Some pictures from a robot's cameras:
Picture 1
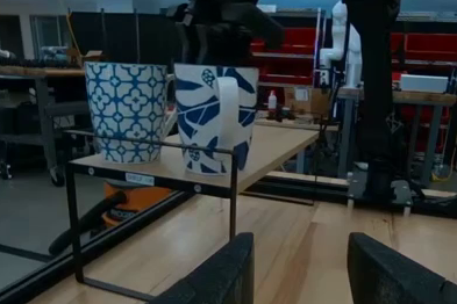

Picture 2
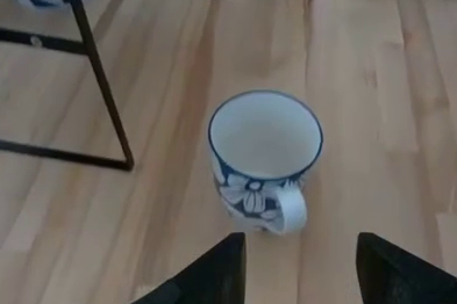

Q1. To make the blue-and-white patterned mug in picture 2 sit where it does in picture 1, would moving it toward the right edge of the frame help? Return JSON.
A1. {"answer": "no"}

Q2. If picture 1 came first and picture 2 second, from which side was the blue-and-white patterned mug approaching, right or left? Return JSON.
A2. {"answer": "left"}

